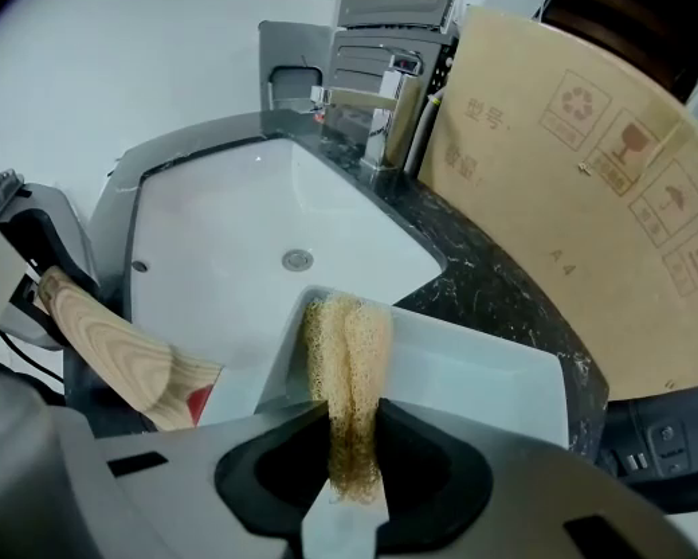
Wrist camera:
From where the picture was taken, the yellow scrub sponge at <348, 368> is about 9.5 cm away.
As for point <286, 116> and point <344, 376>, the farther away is point <286, 116>.
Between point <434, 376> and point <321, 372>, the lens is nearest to point <321, 372>.
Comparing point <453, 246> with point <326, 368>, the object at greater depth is point <453, 246>.
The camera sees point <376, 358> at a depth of 9.6 cm.
